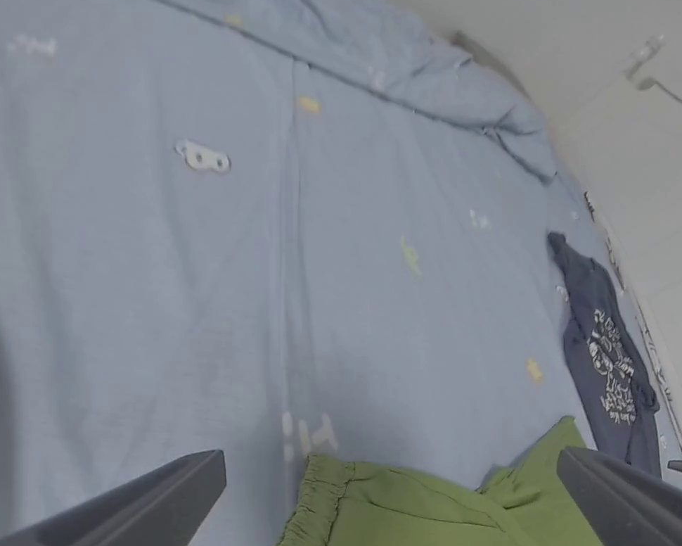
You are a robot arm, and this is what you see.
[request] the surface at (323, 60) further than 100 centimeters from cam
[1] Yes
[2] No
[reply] [2]
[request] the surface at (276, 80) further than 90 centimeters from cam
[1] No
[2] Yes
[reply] [1]
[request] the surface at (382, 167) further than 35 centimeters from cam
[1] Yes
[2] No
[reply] [1]
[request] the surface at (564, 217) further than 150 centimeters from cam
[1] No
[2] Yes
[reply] [1]
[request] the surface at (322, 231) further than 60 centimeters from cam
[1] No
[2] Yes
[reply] [1]
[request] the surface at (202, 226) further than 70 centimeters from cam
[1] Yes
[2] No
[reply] [2]
